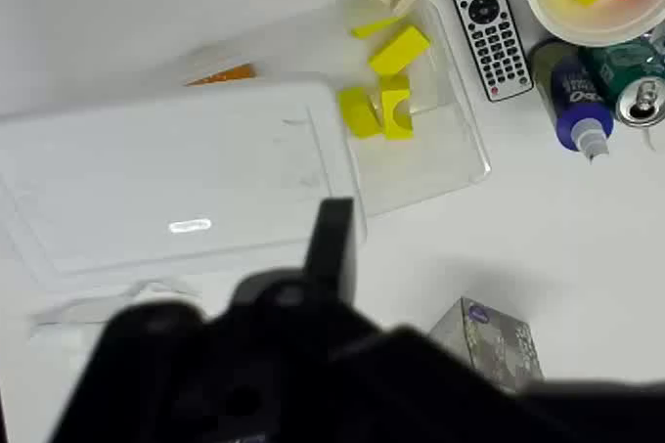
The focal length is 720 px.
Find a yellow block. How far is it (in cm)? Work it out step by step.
Location: (408, 45)
Edge pixels: (377, 73), (421, 33)
Size in the image = sqrt((421 - 377)^2 + (73 - 33)^2) = 59 px
Physical size: about 5.9 cm
Depth = focal length * physical size / size in the image = 720 * 5.9 / 59 = 72.0 cm
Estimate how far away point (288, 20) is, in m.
0.705
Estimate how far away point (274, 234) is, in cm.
65.7
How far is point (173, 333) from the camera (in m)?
0.104
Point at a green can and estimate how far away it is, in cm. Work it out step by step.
Location: (629, 69)
Edge pixels: (603, 94), (663, 61)
Size in the image = sqrt((663 - 603)^2 + (94 - 61)^2) = 68 px
Physical size: about 6.3 cm
Depth = focal length * physical size / size in the image = 720 * 6.3 / 68 = 66.7 cm
